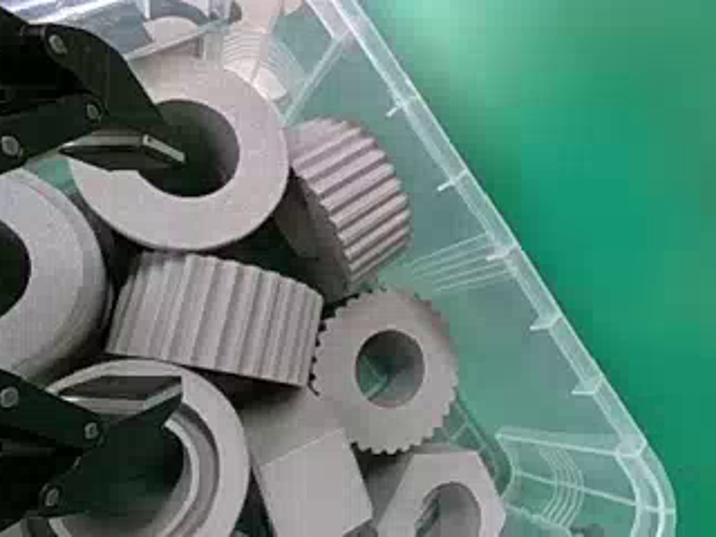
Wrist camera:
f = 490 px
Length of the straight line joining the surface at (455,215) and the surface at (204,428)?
6.6 in
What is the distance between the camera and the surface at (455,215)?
10.6 in
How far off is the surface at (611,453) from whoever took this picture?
11.0 in
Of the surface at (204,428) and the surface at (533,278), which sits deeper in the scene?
the surface at (533,278)
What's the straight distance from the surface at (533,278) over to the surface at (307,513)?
6.7 in
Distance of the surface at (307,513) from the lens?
9.6 in
